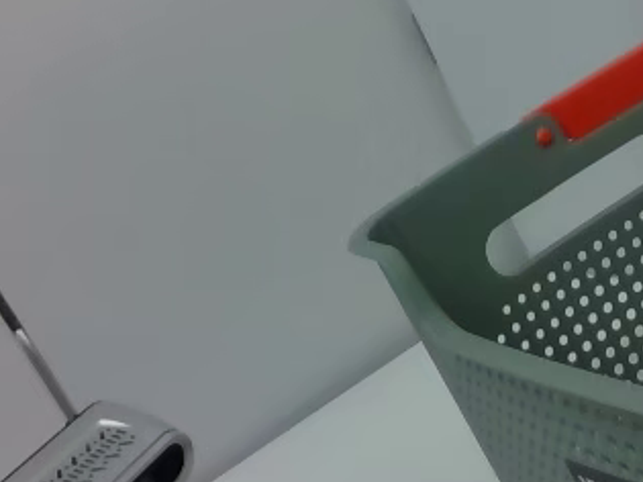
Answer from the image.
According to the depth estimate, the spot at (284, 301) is 96.1 cm from the camera.
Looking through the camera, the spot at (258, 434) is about 96.3 cm away.
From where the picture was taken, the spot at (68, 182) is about 90.2 cm away.
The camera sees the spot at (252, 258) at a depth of 95.0 cm.
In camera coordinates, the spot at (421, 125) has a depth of 98.2 cm.
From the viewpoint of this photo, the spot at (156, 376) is 93.7 cm away.
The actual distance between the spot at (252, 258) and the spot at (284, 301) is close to 4.3 cm.
